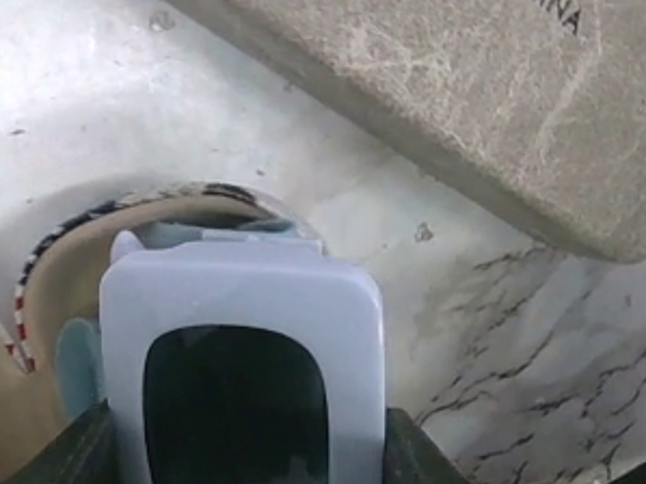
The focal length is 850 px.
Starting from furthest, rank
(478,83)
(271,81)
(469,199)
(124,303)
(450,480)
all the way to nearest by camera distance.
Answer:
1. (469,199)
2. (271,81)
3. (478,83)
4. (124,303)
5. (450,480)

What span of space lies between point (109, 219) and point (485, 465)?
117mm

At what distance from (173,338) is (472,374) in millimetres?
100

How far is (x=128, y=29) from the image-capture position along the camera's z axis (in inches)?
6.34

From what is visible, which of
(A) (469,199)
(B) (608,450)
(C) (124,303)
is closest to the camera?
(C) (124,303)

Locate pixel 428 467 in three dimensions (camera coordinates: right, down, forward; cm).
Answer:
(1.4, 3.0, 10.9)

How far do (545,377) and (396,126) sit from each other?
0.301ft

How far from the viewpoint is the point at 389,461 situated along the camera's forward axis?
0.388ft

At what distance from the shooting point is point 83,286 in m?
0.156

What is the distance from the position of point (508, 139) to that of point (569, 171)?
15mm

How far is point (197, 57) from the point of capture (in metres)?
0.167

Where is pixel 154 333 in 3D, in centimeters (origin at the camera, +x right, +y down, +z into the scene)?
(-2.6, 1.4, 12.7)

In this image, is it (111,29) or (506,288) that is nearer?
(111,29)

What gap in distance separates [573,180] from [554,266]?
0.050m

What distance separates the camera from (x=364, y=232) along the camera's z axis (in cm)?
18.8

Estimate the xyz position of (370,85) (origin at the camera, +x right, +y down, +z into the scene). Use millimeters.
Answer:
(8, -26, 146)

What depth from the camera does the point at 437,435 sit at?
207 millimetres

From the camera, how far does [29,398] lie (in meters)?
0.159

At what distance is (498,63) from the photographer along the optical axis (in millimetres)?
153

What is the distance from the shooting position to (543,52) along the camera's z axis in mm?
156

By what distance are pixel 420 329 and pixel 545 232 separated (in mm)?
37

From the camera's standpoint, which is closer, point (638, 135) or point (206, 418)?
point (206, 418)

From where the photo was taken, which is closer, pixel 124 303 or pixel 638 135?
pixel 124 303
